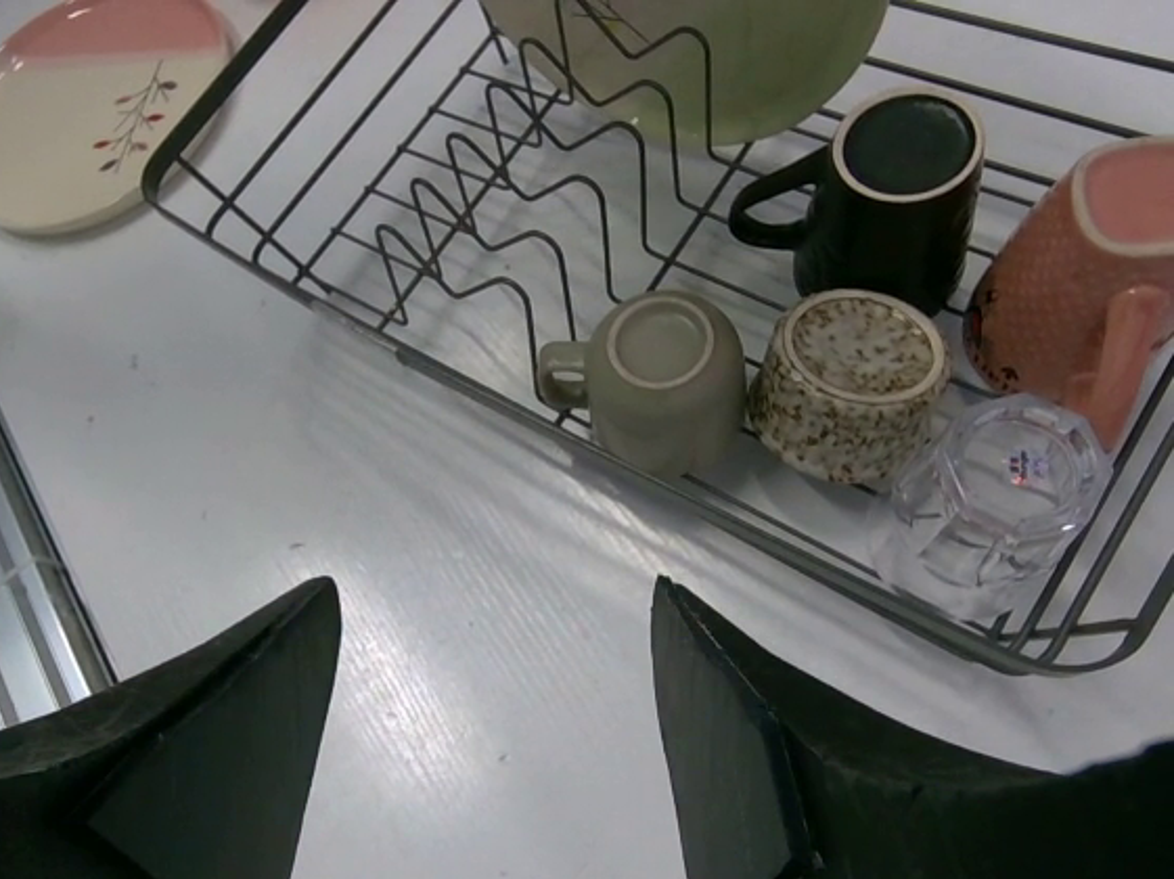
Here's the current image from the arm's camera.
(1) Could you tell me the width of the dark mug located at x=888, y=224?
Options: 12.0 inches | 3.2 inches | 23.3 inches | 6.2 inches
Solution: 3.2 inches
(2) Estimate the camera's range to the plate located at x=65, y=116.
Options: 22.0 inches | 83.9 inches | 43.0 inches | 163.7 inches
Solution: 22.0 inches
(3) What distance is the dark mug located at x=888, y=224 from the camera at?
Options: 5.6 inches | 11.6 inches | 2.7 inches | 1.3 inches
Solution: 11.6 inches
